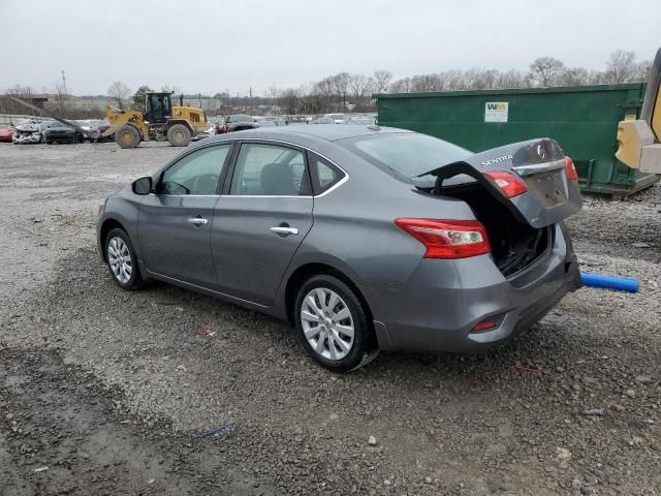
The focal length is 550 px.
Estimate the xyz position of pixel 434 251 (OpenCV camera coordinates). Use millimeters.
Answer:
(571, 20, 3018)

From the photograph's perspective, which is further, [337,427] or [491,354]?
[491,354]

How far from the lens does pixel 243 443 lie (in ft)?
9.95

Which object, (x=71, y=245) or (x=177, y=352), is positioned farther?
(x=71, y=245)

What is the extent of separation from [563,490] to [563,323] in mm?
1953

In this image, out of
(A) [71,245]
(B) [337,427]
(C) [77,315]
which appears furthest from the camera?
(A) [71,245]

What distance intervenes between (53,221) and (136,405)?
6.99 metres

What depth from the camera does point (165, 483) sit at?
275 centimetres

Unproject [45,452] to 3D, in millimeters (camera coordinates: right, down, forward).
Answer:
(-1560, 1118, 3008)

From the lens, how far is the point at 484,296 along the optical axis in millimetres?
3012

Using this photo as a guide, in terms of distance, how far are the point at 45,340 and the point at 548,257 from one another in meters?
3.89

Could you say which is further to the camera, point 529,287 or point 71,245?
point 71,245

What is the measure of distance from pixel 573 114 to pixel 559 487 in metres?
8.82

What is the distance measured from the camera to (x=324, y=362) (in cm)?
368

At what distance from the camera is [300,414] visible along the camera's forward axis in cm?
329

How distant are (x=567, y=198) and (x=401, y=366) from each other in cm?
155

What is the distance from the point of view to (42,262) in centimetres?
666

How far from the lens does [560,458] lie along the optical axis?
9.16 ft

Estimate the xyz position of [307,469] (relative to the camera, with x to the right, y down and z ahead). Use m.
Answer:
(-0.12, 1.14, 2.81)

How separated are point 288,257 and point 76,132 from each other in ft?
119

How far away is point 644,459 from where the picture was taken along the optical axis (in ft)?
9.00

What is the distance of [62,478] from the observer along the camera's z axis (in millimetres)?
2795

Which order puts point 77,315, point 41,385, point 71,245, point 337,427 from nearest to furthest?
1. point 337,427
2. point 41,385
3. point 77,315
4. point 71,245
